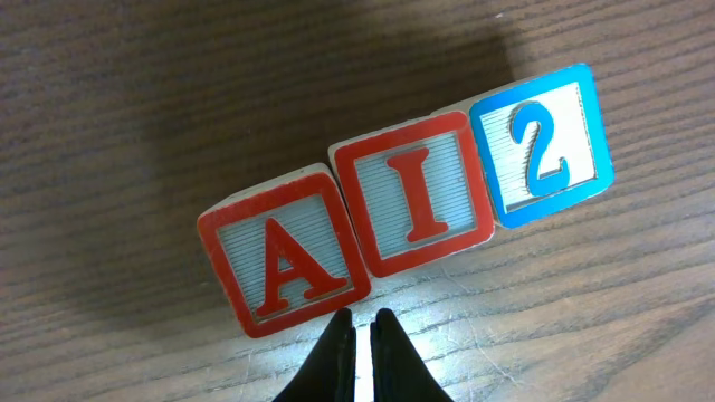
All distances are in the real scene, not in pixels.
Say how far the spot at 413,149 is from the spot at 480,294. 2.5 in
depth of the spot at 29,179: 3.7 in
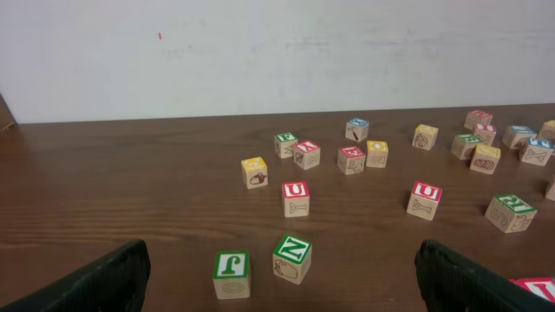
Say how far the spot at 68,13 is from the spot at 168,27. 6.8 in
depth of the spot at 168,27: 20.4 in
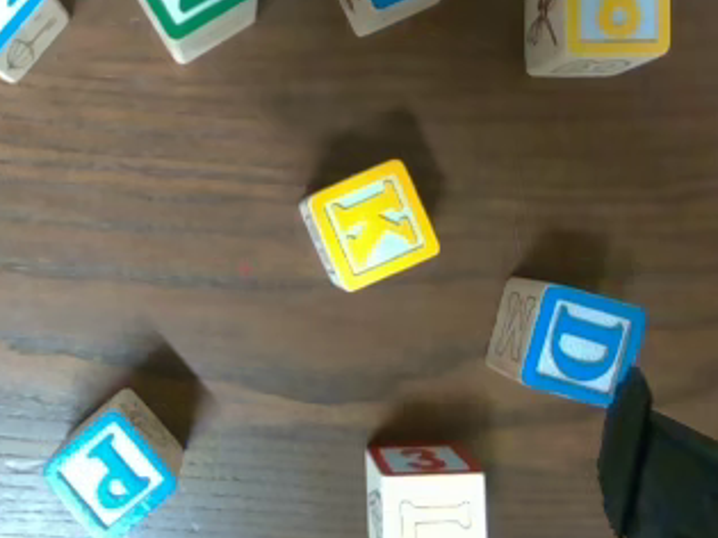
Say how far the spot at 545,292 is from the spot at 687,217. 2.8 in
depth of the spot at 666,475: 3.7 in
